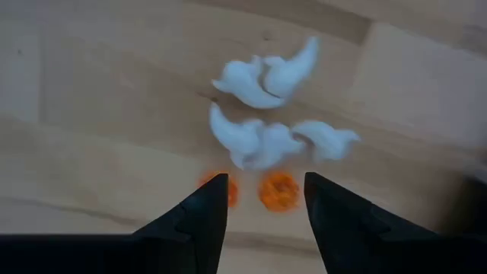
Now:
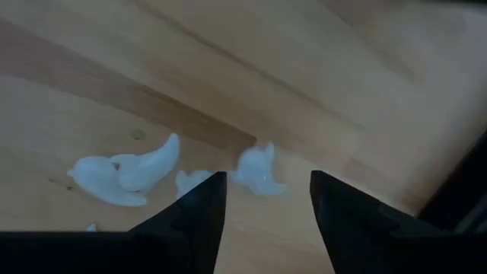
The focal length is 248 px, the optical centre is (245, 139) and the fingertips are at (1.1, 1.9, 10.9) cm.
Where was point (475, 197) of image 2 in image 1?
out of view
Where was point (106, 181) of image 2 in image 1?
[251, 85]
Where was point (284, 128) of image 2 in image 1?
out of view
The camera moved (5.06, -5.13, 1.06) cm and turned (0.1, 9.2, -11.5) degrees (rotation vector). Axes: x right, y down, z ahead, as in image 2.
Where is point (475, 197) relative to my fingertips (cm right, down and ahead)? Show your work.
In image 1: out of view, so can't triangulate
Estimated depth ≈ 13.3 cm
Right of the camera ≈ 12.5 cm
Down from the camera ≈ 3.2 cm
Offset = (right, down, depth) - fingertips = (12.5, 3.2, 13.3) - (1.1, 1.9, 10.9) = (11.4, 1.3, 2.4) cm
Between the fingers? no
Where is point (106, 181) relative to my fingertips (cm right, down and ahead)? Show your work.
In image 1: (251, 85)
Lens distortion: small
Without the rotation = (251, 85) rotated by (-0.1, -9.2, 11.5) degrees = (222, 83)
Disparity in x = 222 - 106 = 116 px
Pixels from centre = 222 - 245 = -23 px
Depth = (focal length × move right - pixels from centre × move ahead) / disparity = (248 × 5.06 - (-23) × 1.06) / 116 = (1254.88 - (-24.38)) / 116 = 1279.26 / 116 = 11.0 cm
Right of the camera = (x - centre x) × depth / focal length = (106 - 245) × 11.0 / 248 = -6.2 cm
Down from the camera = (y - centre y) × depth / focal length = (181 - 139) × 11.0 / 248 = 1.9 cm
Offset = (right, down, depth) - fingertips = (-6.2, 1.9, 11.0) - (1.1, 1.9, 10.9) = (-7.3, 0.0, 0.1) cm
Between the fingers? no
